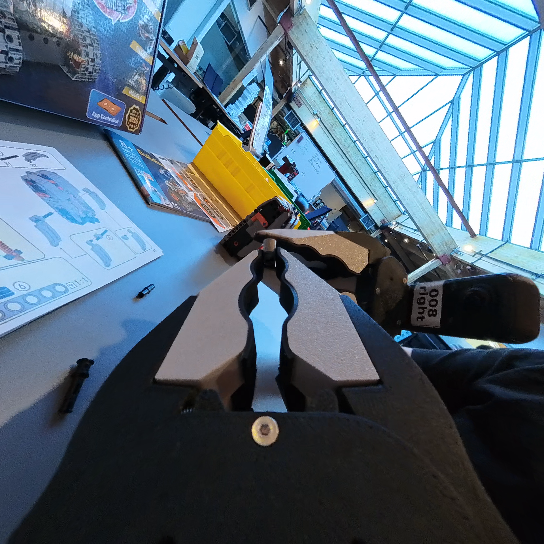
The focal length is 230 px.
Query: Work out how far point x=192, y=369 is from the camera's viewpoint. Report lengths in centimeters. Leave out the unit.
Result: 6.7
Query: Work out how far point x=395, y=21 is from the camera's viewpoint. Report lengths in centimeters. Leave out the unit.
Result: 498.8
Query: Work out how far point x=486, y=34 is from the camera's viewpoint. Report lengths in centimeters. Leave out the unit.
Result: 413.8
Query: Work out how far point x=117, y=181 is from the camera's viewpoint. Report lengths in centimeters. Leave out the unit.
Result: 24.7
